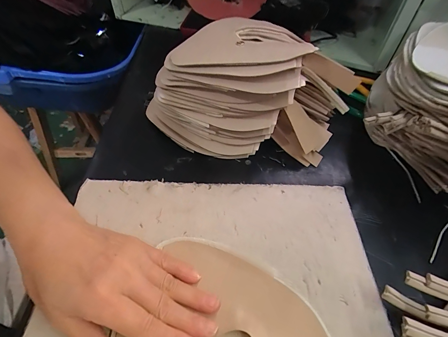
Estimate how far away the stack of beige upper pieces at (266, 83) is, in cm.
35.7
